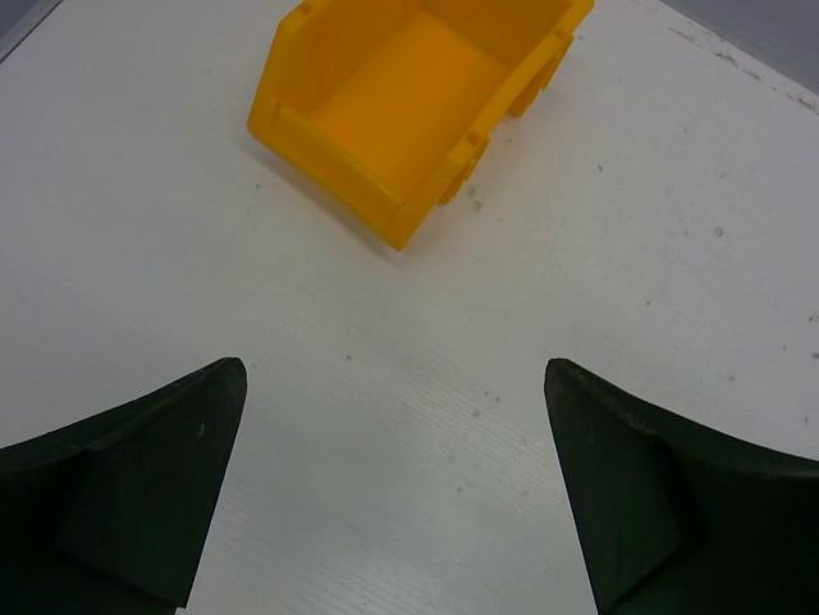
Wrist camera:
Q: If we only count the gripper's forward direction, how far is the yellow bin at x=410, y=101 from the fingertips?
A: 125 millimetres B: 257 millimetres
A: B: 257 millimetres
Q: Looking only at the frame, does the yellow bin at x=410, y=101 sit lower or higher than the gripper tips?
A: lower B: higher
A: B: higher
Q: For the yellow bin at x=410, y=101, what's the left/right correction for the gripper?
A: Right: 5 millimetres.
